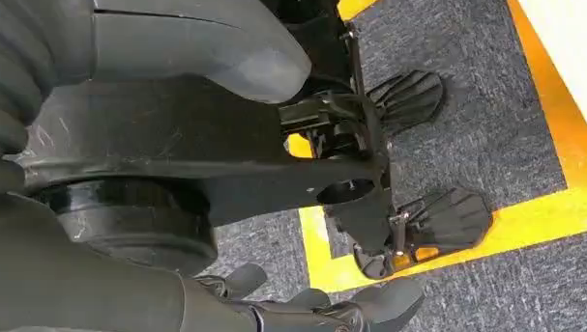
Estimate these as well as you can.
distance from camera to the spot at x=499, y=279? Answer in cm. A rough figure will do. Around 49 cm.
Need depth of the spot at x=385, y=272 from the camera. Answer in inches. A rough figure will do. Around 22 in.
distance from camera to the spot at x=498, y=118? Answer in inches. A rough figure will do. Around 21 in.
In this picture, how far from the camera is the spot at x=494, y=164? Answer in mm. Around 518 mm.
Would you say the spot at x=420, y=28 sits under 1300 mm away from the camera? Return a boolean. True
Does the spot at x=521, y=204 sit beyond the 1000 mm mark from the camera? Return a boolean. False
